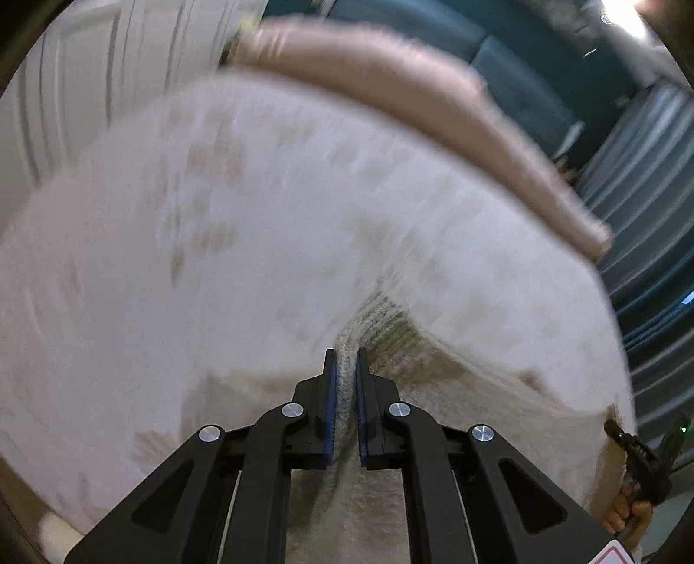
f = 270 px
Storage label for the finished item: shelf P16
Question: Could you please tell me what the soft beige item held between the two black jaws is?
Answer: A piece of cloth or clothing

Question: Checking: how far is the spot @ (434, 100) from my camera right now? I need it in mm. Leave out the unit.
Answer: 556

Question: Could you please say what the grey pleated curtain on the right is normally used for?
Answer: It is normally used to cover a window and block light.

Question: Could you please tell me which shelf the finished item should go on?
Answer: The finished item should go on shelf P16.

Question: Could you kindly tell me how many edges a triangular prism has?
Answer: Nine edges

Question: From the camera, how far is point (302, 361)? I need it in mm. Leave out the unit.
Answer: 197

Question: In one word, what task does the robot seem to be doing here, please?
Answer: Folding

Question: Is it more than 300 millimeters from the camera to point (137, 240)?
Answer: no

